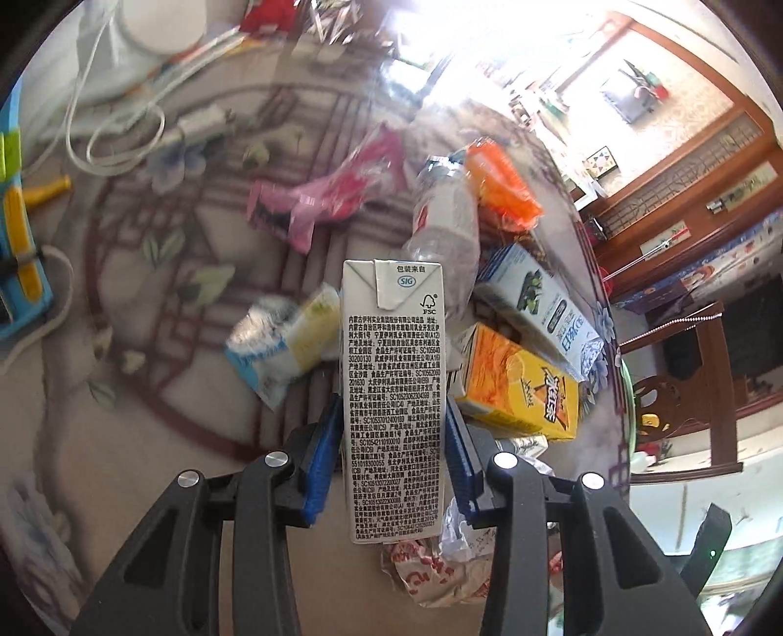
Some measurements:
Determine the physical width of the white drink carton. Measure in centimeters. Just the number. 3.6
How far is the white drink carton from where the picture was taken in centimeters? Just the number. 10.5
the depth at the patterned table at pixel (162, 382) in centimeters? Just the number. 14.1
